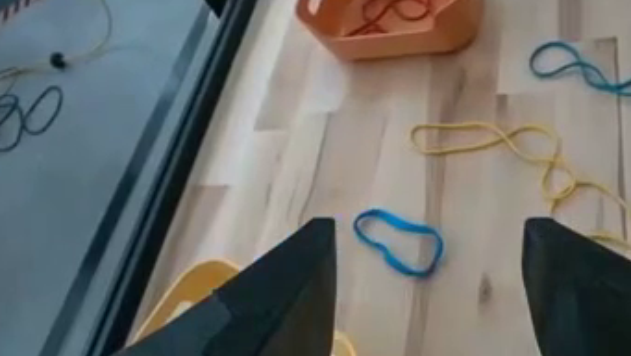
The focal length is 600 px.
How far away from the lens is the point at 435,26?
449 millimetres

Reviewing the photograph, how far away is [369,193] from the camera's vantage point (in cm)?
45.0

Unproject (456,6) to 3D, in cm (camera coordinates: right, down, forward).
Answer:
(10.6, -12.9, 43.6)

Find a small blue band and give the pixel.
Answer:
(400, 243)

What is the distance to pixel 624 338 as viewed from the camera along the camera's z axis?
0.226 ft

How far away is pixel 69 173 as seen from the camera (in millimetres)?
2157

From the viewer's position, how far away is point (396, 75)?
498 millimetres

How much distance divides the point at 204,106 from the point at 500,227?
309mm

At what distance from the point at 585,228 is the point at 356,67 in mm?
248

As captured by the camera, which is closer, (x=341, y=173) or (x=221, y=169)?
(x=341, y=173)

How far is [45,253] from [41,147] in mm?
507

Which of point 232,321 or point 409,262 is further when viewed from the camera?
point 409,262

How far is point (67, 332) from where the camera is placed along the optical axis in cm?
176.4

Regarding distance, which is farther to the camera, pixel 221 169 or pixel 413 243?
pixel 221 169

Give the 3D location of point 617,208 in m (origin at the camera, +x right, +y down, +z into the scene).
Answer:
(0.188, 0.019, 0.357)

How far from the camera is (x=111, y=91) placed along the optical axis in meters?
2.308

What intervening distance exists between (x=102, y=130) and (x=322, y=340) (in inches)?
88.63

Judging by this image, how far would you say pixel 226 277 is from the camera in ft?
1.338
